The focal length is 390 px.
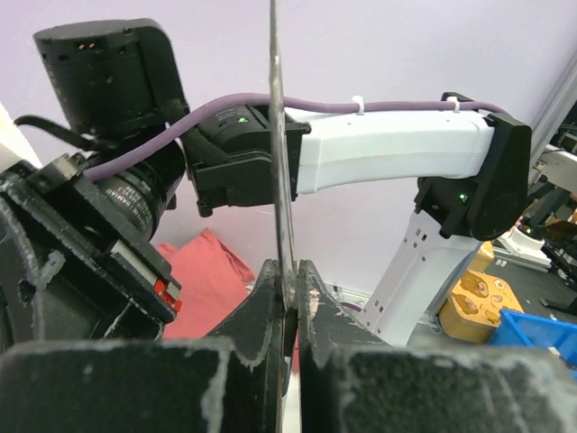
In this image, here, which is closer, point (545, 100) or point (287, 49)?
point (287, 49)

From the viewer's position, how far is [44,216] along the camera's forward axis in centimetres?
16.1

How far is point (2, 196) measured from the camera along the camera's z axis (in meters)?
0.152

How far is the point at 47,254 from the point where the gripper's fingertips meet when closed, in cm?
10.3

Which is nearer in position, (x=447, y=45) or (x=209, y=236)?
(x=447, y=45)

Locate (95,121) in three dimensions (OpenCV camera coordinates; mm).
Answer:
(-109, -53, 220)

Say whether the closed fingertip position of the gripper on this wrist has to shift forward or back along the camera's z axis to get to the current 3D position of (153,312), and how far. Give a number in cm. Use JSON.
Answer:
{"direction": "forward", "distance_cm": 4.4}

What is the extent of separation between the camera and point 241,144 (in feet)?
0.834

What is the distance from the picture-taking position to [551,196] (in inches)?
49.60

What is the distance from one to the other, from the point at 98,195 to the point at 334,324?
0.140 metres

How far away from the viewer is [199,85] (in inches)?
25.35

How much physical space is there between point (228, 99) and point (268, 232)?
518 millimetres

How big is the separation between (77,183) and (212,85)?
51.6 cm

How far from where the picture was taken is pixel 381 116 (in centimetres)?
31.0

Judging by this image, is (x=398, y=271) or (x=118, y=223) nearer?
(x=118, y=223)

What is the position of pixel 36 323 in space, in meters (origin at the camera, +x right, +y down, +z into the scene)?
(-0.099, 0.042, 0.154)

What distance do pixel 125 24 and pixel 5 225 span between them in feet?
0.413

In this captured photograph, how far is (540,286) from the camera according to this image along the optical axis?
10.451ft

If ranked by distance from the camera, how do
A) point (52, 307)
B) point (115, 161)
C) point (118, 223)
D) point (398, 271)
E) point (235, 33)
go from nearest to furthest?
1. point (52, 307)
2. point (118, 223)
3. point (115, 161)
4. point (398, 271)
5. point (235, 33)

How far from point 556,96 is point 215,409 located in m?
0.830

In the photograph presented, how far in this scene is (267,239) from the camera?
0.794m

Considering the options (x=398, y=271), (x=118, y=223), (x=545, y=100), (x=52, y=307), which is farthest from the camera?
(x=545, y=100)

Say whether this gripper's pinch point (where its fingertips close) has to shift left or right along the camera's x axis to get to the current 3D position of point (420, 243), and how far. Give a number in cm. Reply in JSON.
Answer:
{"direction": "right", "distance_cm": 14.1}

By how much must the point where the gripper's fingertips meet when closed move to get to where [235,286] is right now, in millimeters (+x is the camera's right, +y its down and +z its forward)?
(-97, 107, 557)

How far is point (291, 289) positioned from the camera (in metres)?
0.111

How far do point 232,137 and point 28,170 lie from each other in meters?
0.116

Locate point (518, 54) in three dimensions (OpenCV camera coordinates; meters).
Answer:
(0.387, -0.272, 0.639)
